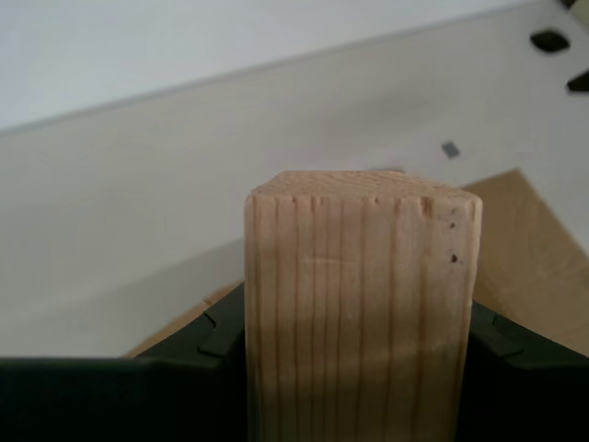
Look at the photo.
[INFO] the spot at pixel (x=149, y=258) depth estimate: 39 cm
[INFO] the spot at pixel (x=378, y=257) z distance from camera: 6 cm
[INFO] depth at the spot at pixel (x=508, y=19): 68 cm
